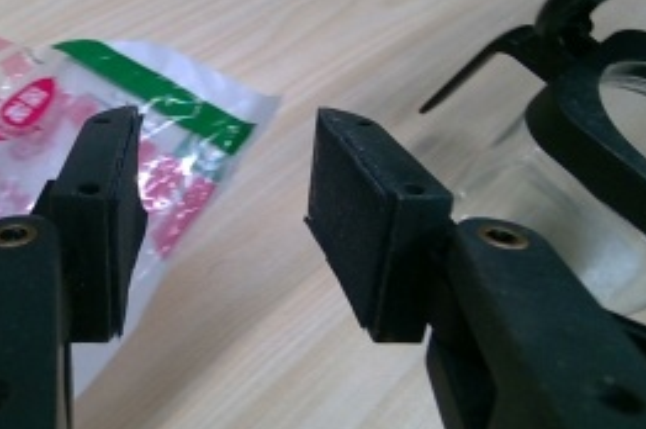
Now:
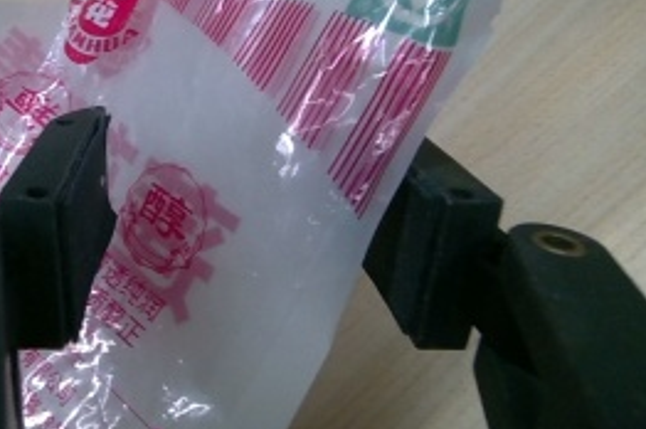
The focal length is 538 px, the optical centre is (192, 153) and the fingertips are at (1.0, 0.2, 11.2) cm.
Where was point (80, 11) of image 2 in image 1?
[0, 107]
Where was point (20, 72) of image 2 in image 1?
out of view
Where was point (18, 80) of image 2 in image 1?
out of view
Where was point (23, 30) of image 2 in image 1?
out of view
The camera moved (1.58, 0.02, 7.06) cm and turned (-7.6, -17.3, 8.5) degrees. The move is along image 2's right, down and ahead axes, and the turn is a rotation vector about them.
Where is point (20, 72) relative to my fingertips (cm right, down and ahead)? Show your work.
Match in image 1: out of view, so can't triangulate
Estimated depth ≈ 11.9 cm
Right of the camera = (x - centre x) × depth / focal length = (20 - 192) × 11.9 / 538 = -3.8 cm
Down from the camera = (y - centre y) × depth / focal length = (72 - 153) × 11.9 / 538 = -1.8 cm
Offset = (right, down, depth) - fingertips = (-3.8, -1.8, 11.9) - (1.0, 0.2, 11.2) = (-4.8, -2.0, 0.7) cm
Between the fingers? maybe
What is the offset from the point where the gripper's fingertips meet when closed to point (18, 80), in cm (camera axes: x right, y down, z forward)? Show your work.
Match in image 1: out of view, so can't triangulate
Estimated depth ≈ 11.8 cm
Right of the camera = (x - centre x) × depth / focal length = (18 - 192) × 11.8 / 538 = -3.8 cm
Down from the camera = (y - centre y) × depth / focal length = (80 - 153) × 11.8 / 538 = -1.6 cm
Offset = (right, down, depth) - fingertips = (-3.8, -1.6, 11.8) - (1.0, 0.2, 11.2) = (-4.8, -1.8, 0.6) cm
Between the fingers? maybe
